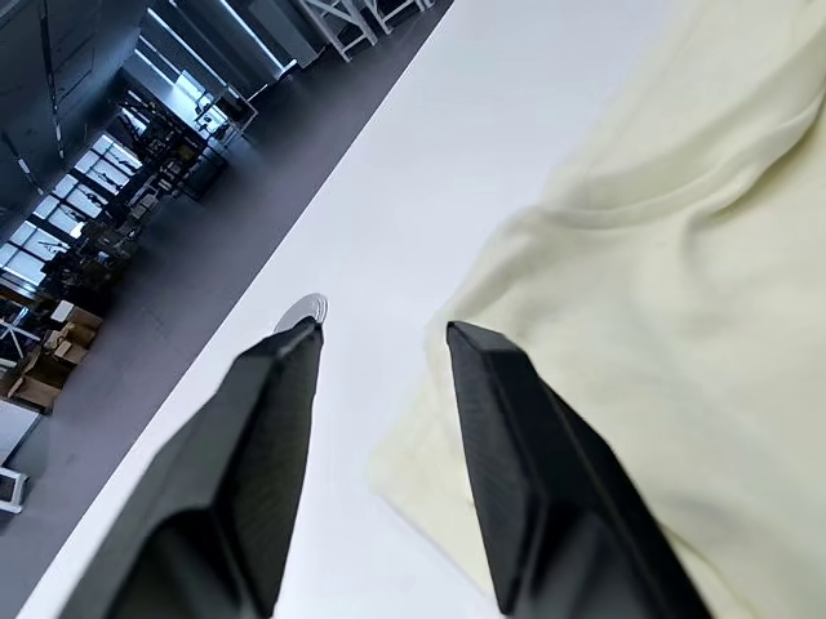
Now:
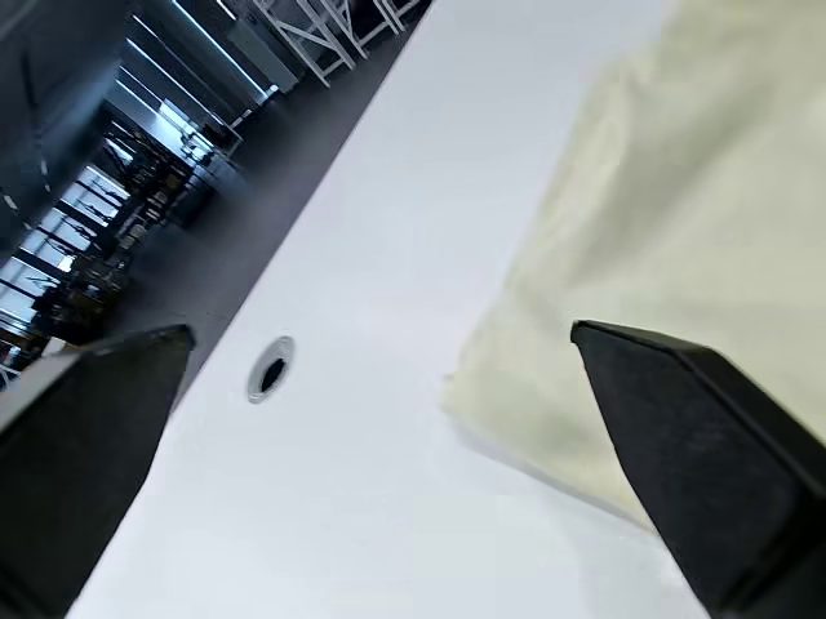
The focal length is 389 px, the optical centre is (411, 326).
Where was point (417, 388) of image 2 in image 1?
hidden
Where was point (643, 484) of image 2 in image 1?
on the gripper
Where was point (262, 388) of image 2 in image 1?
hidden
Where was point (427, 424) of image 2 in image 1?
hidden
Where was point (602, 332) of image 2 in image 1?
on the gripper
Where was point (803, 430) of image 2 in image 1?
on the gripper
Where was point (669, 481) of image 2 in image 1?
on the gripper
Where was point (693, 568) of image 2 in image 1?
on the gripper
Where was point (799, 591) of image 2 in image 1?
on the gripper
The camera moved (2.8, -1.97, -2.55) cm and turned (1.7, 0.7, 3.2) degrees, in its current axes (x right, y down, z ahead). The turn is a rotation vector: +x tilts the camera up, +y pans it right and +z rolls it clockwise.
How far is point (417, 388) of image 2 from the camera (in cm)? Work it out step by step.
Same point in image 1: hidden, so can't triangulate
Depth ≈ 19.9 cm
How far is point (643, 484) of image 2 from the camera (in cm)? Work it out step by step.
Same point in image 1: it moves with the camera, so can't triangulate
Depth ≈ 7.3 cm
